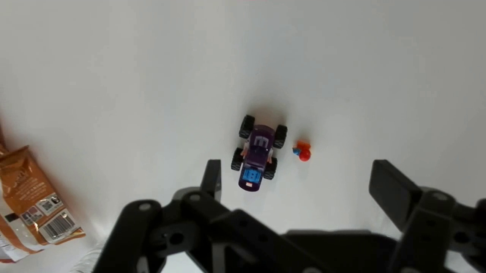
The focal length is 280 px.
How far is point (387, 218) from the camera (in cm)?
36.2
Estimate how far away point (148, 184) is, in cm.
37.5
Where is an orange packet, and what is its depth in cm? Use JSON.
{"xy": [36, 204], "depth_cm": 35.5}
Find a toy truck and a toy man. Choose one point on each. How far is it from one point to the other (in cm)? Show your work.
Toy truck: at (262, 146), depth ≈ 30.7 cm
Toy man: at (303, 151), depth ≈ 33.7 cm
Gap across the image ≈ 5.2 cm
Depth gap = 33.7 - 30.7 = 3.0 cm
Total distance = √(gap across the image² + depth gap²) = √(5.2² + 3.0²) = 6.0 cm
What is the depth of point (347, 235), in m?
0.095
